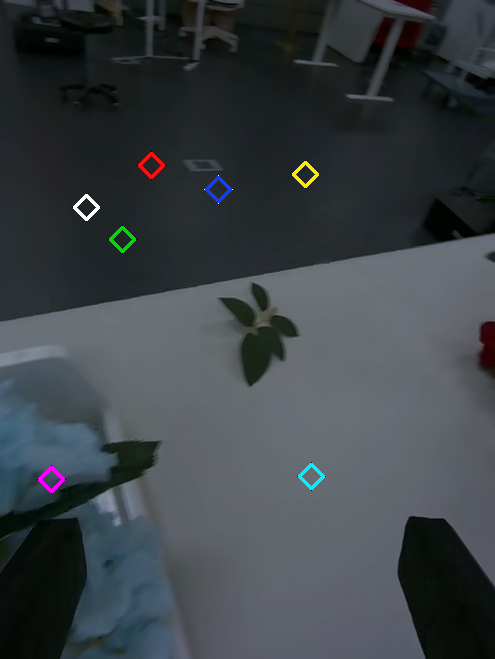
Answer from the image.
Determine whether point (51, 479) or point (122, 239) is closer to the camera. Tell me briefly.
Point (51, 479).
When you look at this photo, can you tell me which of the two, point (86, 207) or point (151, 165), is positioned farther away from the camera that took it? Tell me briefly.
Looks like point (151, 165).
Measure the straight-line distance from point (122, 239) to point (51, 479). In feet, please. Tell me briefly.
The distance is about 6.2 feet.
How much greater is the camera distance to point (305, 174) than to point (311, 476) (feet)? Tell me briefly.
Depth difference is 7.6 feet.
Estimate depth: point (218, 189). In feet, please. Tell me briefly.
That's 7.9 feet.
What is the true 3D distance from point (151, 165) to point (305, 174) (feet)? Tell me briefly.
roughly 3.4 feet
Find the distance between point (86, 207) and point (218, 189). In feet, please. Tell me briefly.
It's about 2.5 feet.
